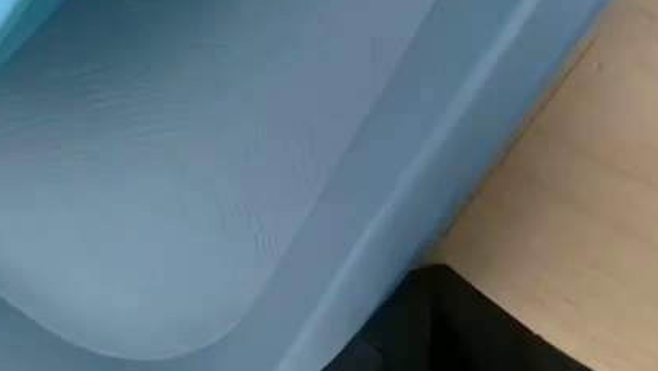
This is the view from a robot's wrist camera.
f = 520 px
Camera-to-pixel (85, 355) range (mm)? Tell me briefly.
Roughly 141 millimeters from the viewpoint.
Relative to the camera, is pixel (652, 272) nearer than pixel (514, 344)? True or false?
false
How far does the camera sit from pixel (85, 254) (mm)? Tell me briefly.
130 millimeters or so.
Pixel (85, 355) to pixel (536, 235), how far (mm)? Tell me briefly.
About 118 millimeters, straight-line.
